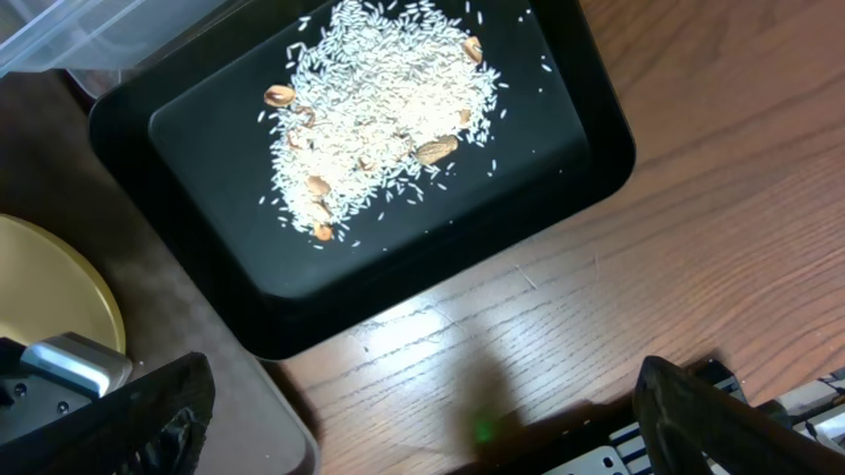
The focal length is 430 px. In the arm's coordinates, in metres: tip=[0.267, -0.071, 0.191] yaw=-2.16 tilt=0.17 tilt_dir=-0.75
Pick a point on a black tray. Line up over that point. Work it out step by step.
Black tray: at (180, 140)
Where the gripper would land: (412, 210)
Offset right in the picture ≈ -0.151 m
Offset up in the picture ≈ 0.047 m
Picture right, in the arm's axes = (cos(yaw), sin(yaw)) = (cos(-2.16), sin(-2.16)) = (-0.556, -0.831)
Picture up, in the arm's axes = (-sin(yaw), cos(yaw)) = (0.831, -0.556)
Move = offset right × picture right + offset up × picture up = -0.151 × (-0.556, -0.831) + 0.047 × (0.831, -0.556) = (0.123, 0.099) m
New position = tip + move = (0.267, -0.071) + (0.123, 0.099) = (0.390, 0.028) m
Distance to move = √(0.123² + 0.099²) = 0.158 m
Lined up before the move (within 0.02 m)? 0.158 ≥ 0.02, so no
